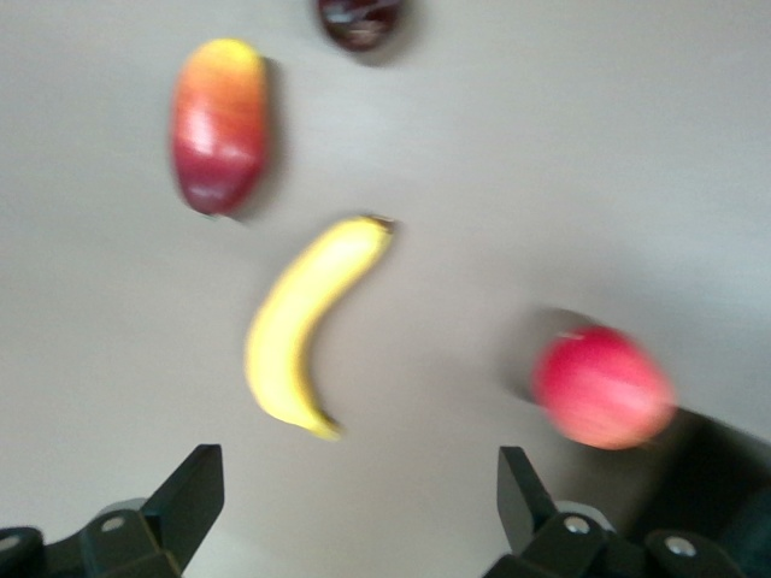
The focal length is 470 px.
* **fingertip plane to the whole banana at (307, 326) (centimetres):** 20.2
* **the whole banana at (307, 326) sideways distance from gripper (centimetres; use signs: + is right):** -5.3
